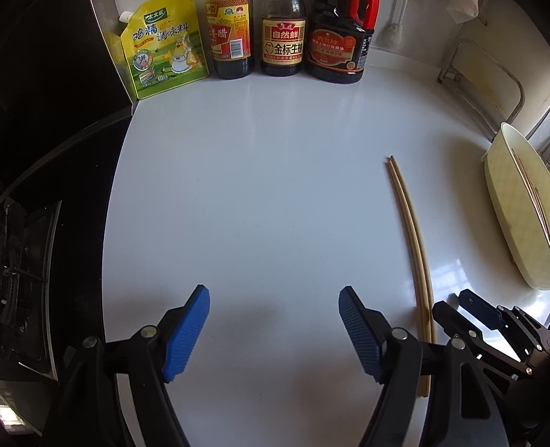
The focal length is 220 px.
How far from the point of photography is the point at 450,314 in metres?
0.118

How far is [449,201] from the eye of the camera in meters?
0.197

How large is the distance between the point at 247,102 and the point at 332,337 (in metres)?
0.276

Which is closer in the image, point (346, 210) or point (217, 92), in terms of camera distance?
point (346, 210)

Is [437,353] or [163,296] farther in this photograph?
[163,296]

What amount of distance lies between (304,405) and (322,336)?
0.057 metres

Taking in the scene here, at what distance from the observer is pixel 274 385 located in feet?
0.417

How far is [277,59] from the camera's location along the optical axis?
0.257 metres

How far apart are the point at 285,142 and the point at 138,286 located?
19.7cm

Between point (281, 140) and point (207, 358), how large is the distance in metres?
0.214

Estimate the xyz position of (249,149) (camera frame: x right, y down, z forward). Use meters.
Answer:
(-0.026, -0.076, 0.216)

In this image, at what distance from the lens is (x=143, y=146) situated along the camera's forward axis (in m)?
0.224

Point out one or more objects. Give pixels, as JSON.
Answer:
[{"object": "red handle", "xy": [372, 9]}, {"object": "vinegar bottle", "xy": [230, 37]}, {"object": "yellow seasoning pouch", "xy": [163, 44]}, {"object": "soy sauce bottle", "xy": [283, 37]}]

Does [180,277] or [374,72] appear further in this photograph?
[374,72]

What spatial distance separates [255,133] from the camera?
0.744 ft

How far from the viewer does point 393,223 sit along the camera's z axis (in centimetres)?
18.3

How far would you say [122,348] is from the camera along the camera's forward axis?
0.064 meters

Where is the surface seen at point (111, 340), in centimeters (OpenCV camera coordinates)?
(-14.3, 10.0, 13.3)
